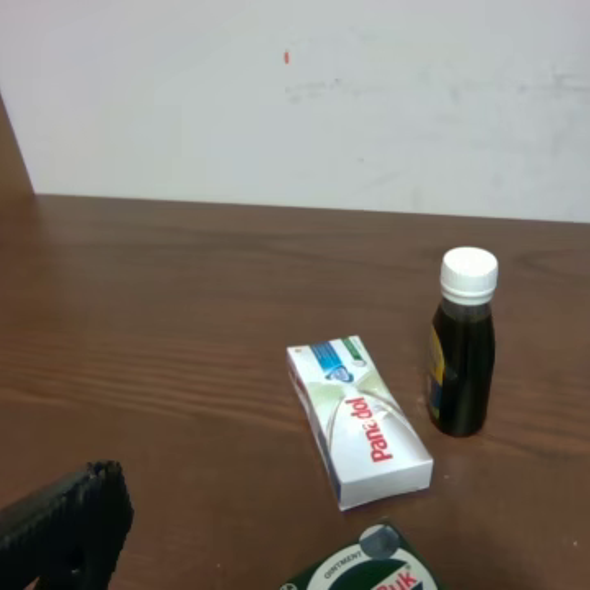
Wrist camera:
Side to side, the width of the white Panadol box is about 1.9 inches.
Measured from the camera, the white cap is 10.9 inches away.
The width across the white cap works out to 1.1 inches.
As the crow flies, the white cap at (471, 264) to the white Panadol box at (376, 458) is 4.4 inches.
